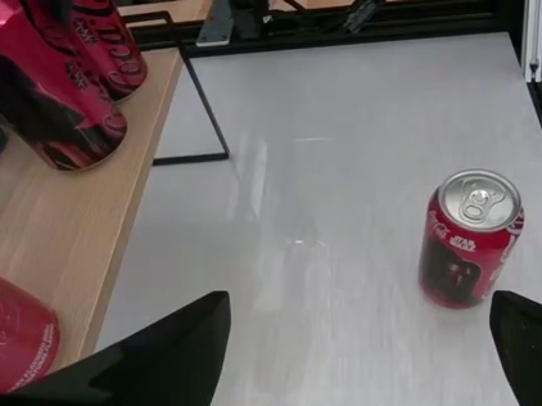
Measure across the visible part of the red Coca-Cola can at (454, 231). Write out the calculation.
Physical size ≈ 6.1 cm
Opposite edges: (426, 216), (506, 258)
Size in pixels = √((506 - 426)² + (258 - 216)²) = 90 px
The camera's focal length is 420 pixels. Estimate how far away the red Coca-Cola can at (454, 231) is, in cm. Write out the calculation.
Distance from the camera = focal length · physical size / size in pixels = 420 · 6.1 / 90 = 28.5 cm
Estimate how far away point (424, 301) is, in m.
0.374
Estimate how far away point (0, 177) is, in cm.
31.1
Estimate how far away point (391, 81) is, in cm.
53.9
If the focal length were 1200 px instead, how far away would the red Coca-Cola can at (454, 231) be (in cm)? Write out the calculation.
Distance from the camera = focal length · physical size / size in pixels = 1200 · 6.1 / 90 = 81.3 cm
